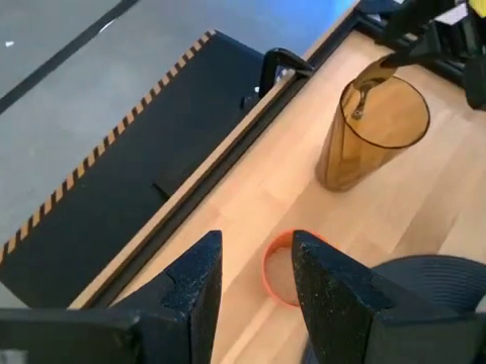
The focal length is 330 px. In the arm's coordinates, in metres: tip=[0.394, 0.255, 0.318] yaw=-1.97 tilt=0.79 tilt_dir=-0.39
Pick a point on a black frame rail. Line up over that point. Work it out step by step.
Black frame rail: at (217, 167)
Spot straight below the gripper: (236, 312)
Offset right in the picture: about -0.025 m
Offset up in the picture: about 0.189 m
Picture right, in the arm's axes = (cos(yaw), sin(yaw)) = (cos(-1.97), sin(-1.97)) = (-0.389, -0.921)
Picture up, in the arm's axes = (-sin(yaw), cos(yaw)) = (0.921, -0.389)
Move = offset right * picture right + offset up * picture up = -0.025 * (-0.389, -0.921) + 0.189 * (0.921, -0.389) = (0.184, -0.050) m
Goal = tip + move = (0.394, 0.255) + (0.184, -0.050) = (0.578, 0.205) m
Length of the move = sqrt(0.184^2 + (-0.050)^2) = 0.191 m
Lined up to begin with (within 0.02 m)? 0.191 >= 0.02, so no
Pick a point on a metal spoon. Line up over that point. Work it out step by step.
Metal spoon: at (367, 90)
Spot straight below the gripper: (236, 312)
Offset right in the picture: about 0.142 m
Offset up in the picture: about 0.215 m
Picture right, in the arm's axes = (cos(yaw), sin(yaw)) = (cos(-1.97), sin(-1.97)) = (-0.389, -0.921)
Picture up, in the arm's axes = (-sin(yaw), cos(yaw)) = (0.921, -0.389)
Move = offset right * picture right + offset up * picture up = 0.142 * (-0.389, -0.921) + 0.215 * (0.921, -0.389) = (0.143, -0.214) m
Goal = tip + move = (0.394, 0.255) + (0.143, -0.214) = (0.537, 0.041) m
Length of the move = sqrt(0.143^2 + (-0.214)^2) = 0.257 m
Lined up to begin with (within 0.02 m)? 0.257 >= 0.02, so no
